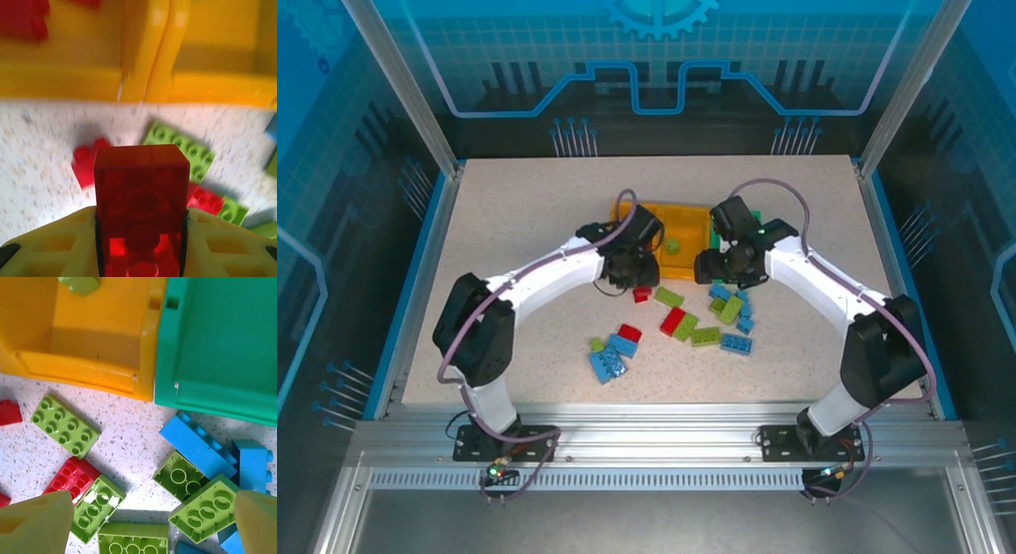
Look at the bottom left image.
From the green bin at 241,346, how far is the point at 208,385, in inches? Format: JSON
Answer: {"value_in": 2.5}
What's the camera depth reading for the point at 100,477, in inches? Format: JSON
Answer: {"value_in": 8.2}
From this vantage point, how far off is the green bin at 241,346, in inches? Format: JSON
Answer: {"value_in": 7.2}
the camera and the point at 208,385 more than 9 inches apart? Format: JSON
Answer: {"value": false}
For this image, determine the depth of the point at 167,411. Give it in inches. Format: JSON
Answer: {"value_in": 8.0}
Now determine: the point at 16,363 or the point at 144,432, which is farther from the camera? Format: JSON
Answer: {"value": "point at 144,432"}
